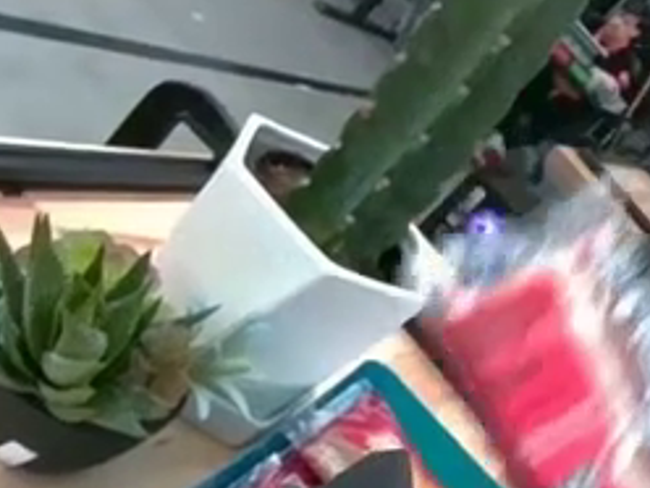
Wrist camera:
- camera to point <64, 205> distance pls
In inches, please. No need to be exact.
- 22 inches, roughly.
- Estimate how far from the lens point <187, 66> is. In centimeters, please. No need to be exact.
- It's 327 centimeters away.
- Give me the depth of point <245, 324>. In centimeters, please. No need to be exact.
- Roughly 43 centimeters from the viewpoint.
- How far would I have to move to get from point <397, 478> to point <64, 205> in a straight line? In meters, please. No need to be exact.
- My estimate is 0.51 meters.
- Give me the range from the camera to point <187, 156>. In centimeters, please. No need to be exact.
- About 70 centimeters.
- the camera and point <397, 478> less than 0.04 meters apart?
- no
